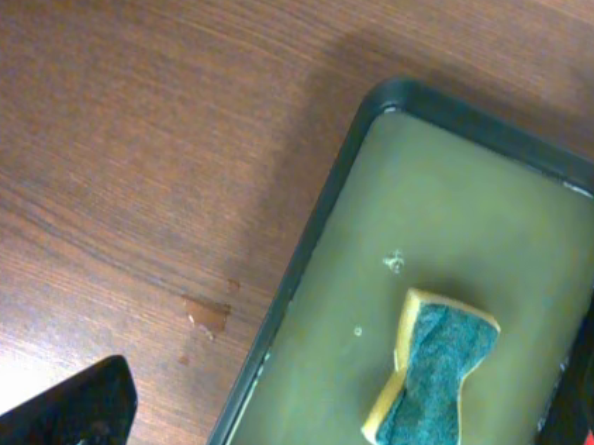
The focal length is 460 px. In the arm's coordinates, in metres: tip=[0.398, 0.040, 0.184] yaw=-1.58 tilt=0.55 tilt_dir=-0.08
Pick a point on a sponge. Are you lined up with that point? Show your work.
Sponge: pixel (448, 335)
Spot straight below the gripper: (349, 298)
Offset right in the picture ≈ 0.055 m
Offset up in the picture ≈ -0.018 m
Picture right, in the arm's axes = (cos(yaw), sin(yaw)) = (cos(-1.58), sin(-1.58)) = (-0.009, -1.000)
Picture up, in the arm's axes = (-sin(yaw), cos(yaw)) = (1.000, -0.009)
Move = offset right × picture right + offset up × picture up = 0.055 × (-0.009, -1.000) + (-0.018) × (1.000, -0.009) = (-0.018, -0.055) m
New position = tip + move = (0.398, 0.040) + (-0.018, -0.055) = (0.380, -0.015) m
Length of the move = √((-0.018)² + (-0.055)²) = 0.058 m
Lined up (within 0.02 m)? 0.058 ≥ 0.02, so no
